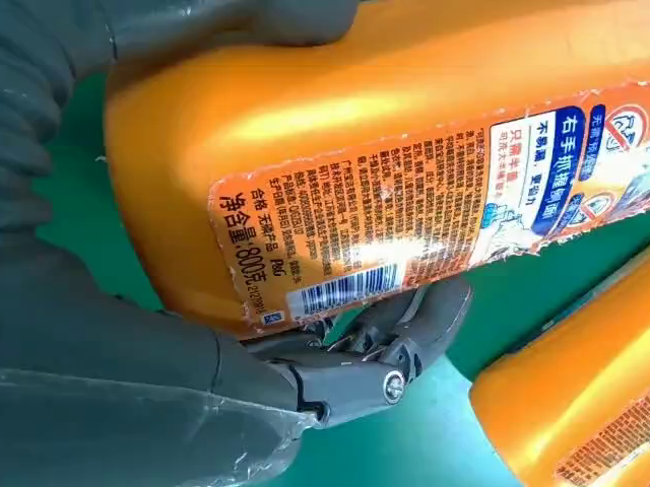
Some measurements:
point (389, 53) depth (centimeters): 9.2
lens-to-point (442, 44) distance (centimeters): 9.2
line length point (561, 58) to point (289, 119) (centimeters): 6.2
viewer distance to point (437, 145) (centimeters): 9.6
